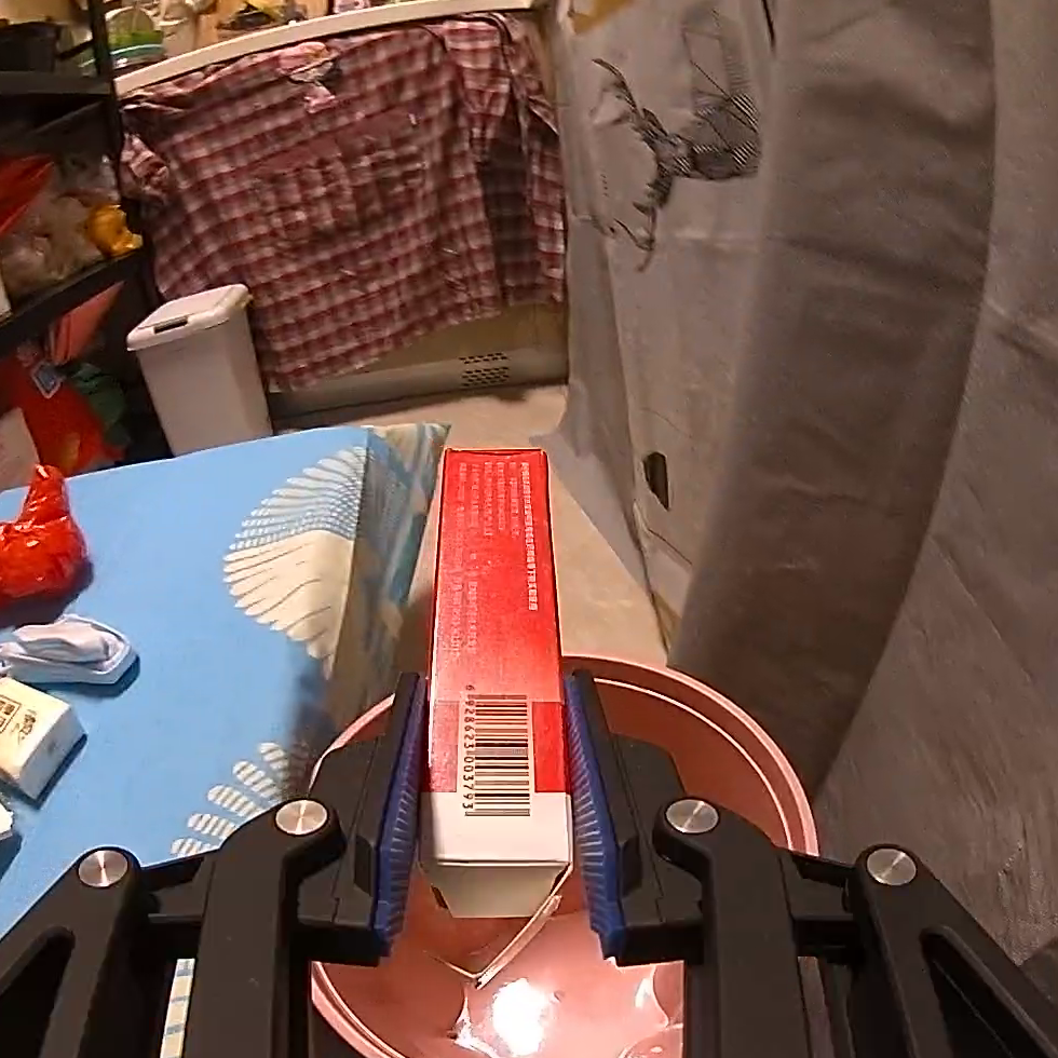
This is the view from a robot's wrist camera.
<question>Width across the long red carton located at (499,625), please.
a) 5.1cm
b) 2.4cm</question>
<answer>b</answer>
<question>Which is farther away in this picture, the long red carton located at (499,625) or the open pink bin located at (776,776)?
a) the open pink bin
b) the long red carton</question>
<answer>a</answer>
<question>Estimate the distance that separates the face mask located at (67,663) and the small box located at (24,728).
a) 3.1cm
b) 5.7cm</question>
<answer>b</answer>
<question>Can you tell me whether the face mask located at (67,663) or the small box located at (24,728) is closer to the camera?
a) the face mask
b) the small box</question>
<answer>b</answer>
